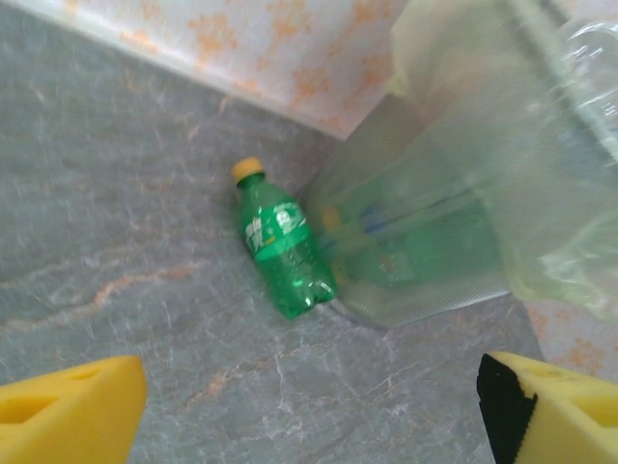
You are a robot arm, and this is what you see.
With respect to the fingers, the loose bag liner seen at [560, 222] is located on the right.
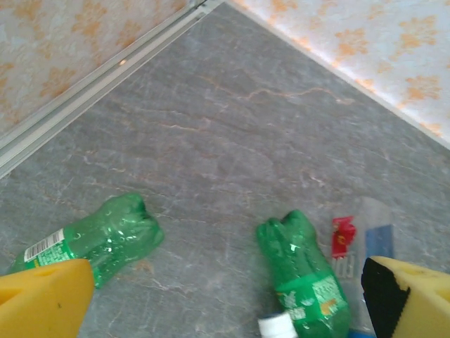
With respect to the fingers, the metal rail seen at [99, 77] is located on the left.
